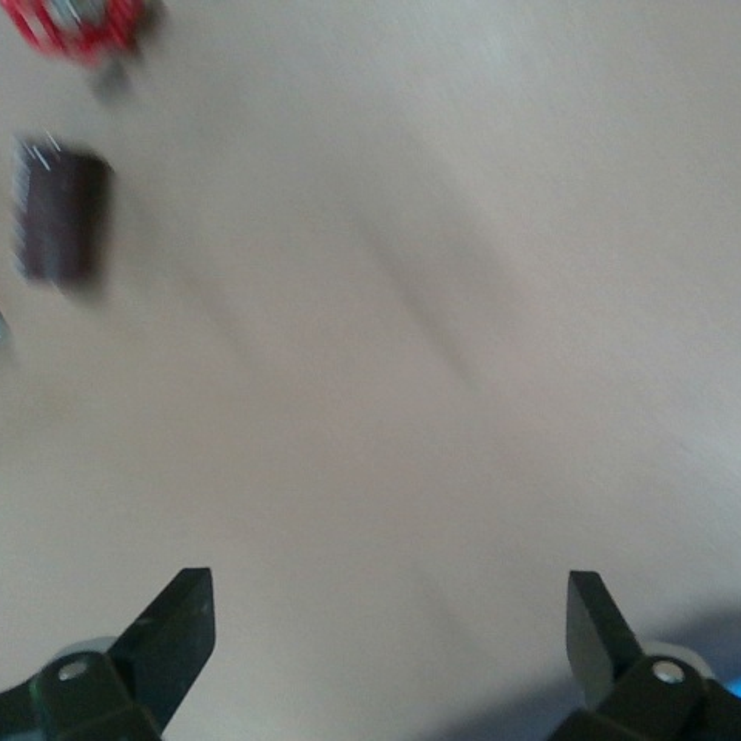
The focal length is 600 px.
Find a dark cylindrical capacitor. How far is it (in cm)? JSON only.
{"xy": [62, 210], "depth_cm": 26.5}
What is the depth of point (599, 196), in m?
0.24
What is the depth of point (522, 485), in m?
0.27
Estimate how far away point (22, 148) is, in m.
0.28
